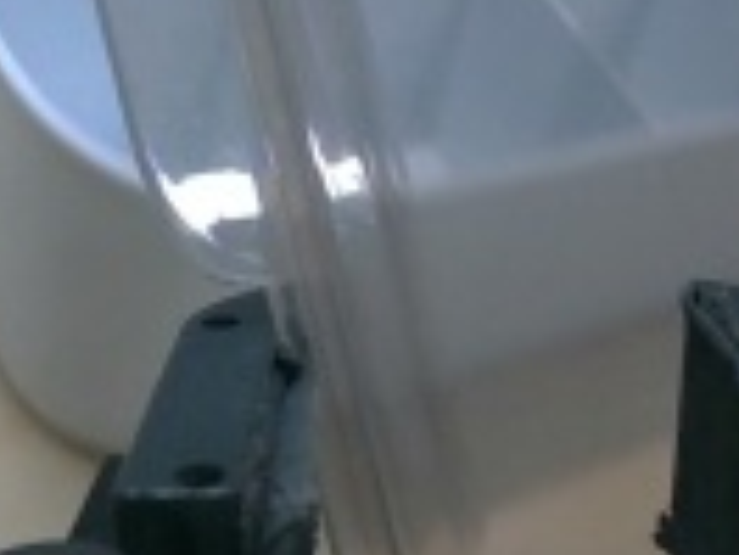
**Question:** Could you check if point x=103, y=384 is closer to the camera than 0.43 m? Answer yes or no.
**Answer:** Yes.

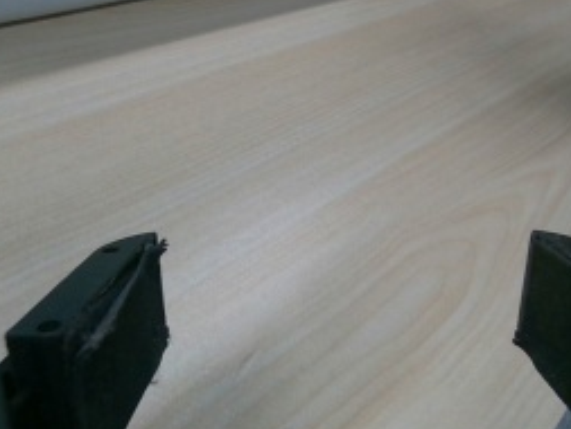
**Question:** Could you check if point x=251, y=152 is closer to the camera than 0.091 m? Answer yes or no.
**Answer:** No.

